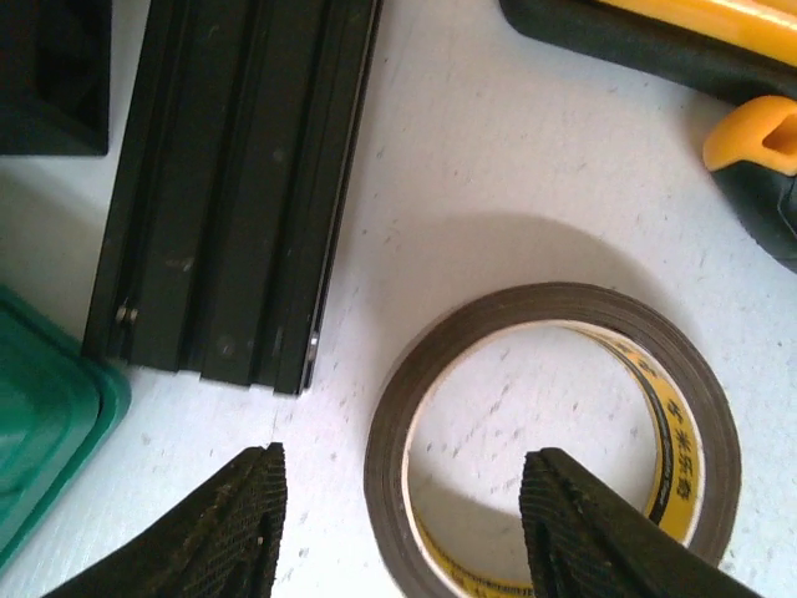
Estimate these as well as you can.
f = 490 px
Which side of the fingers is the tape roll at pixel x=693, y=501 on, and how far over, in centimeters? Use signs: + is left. -7.7
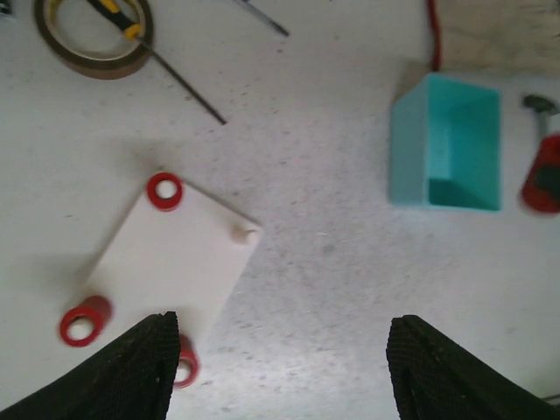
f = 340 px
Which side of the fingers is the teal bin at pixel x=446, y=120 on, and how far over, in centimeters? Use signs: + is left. -20.6
